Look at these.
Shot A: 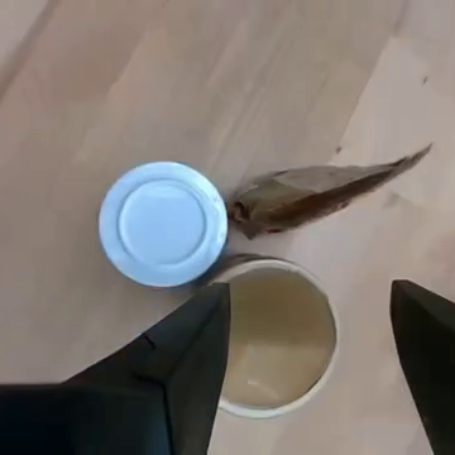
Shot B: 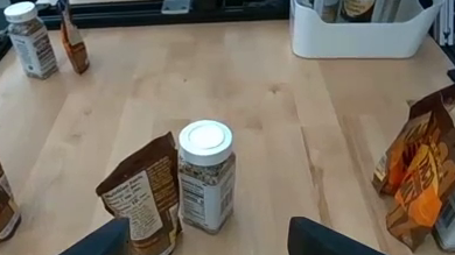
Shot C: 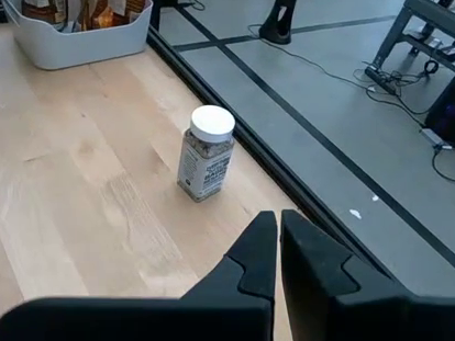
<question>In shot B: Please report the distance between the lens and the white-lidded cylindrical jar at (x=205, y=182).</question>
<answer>319mm.</answer>
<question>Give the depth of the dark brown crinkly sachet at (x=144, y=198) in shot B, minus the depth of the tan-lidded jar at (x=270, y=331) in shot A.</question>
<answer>153mm.</answer>
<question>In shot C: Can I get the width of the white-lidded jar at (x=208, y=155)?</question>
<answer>52mm.</answer>
